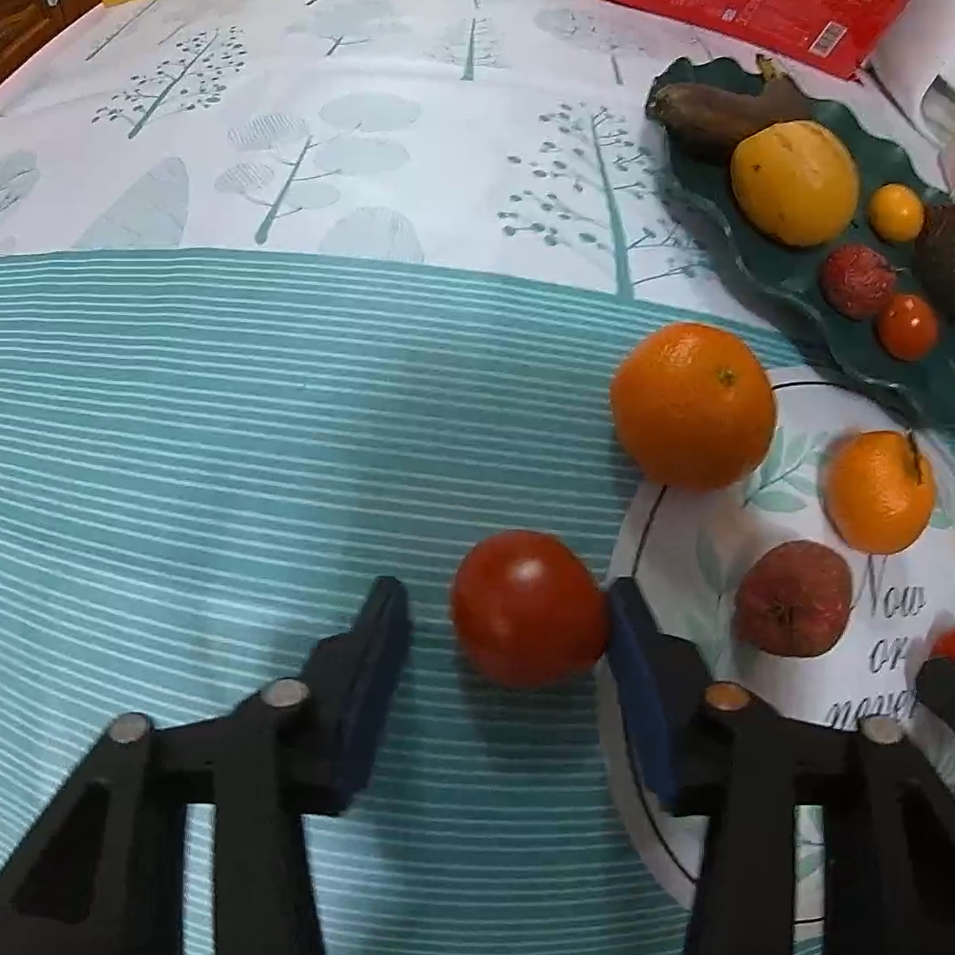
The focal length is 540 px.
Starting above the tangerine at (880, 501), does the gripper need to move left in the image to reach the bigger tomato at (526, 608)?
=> yes
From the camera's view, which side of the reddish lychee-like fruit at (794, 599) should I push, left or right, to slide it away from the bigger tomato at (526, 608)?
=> left
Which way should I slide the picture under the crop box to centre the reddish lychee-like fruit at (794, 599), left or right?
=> left
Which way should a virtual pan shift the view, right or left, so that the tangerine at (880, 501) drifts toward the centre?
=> right
